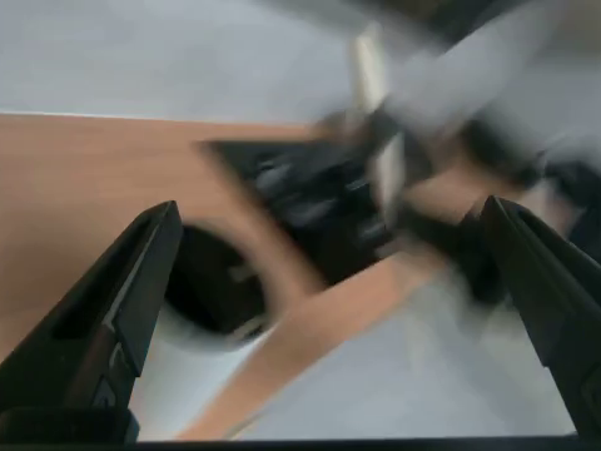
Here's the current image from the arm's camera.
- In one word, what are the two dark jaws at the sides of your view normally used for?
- Gripping
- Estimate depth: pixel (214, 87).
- About 86.7 cm.
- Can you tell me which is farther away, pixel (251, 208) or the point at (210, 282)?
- Pixel (251, 208).
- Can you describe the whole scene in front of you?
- The view is very blurry and shows a brown, wood-coloured surface with paler grey areas above and below it. A rounded black object sits towards the left, with a dark angular area and a jumble of dark and pale shapes to its right. Two black gripper fingers come in from the left and right edges.
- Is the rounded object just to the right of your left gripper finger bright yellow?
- No, that rounded object is mostly black.
